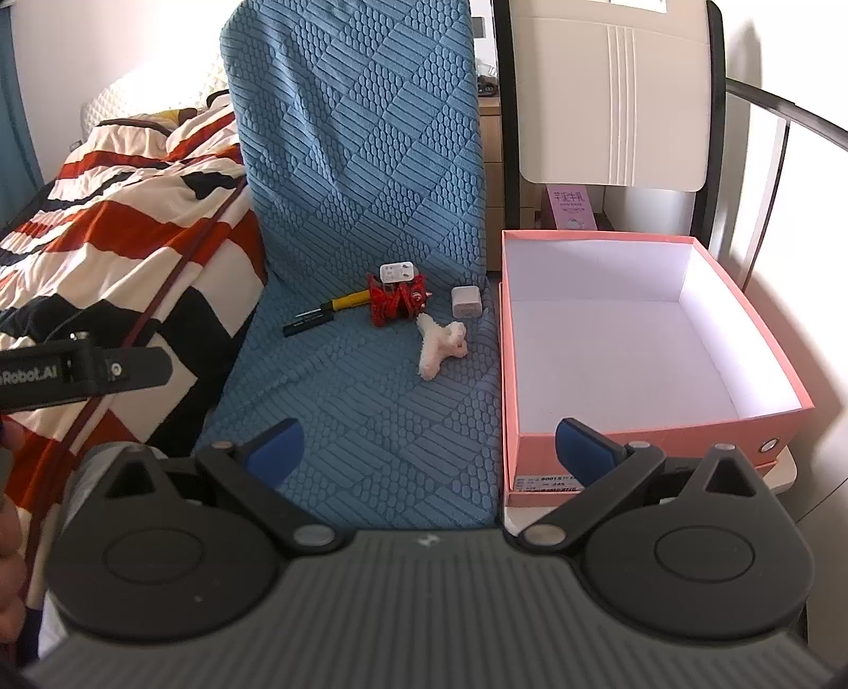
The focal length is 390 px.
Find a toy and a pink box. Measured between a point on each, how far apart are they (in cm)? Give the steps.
Toy: pixel (443, 343), depth ≈ 49.2 cm
Pink box: pixel (628, 333), depth ≈ 51.1 cm
Offset across the image ≈ 26.7 cm
Depth offset = 51.1 - 49.2 = 1.9 cm
Straight-line distance = √(offset across the image² + depth offset²) = √(26.7² + 1.9²) = 26.8 cm
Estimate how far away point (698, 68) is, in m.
0.364
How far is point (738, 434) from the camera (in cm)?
25.0
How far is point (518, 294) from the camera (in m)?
0.582
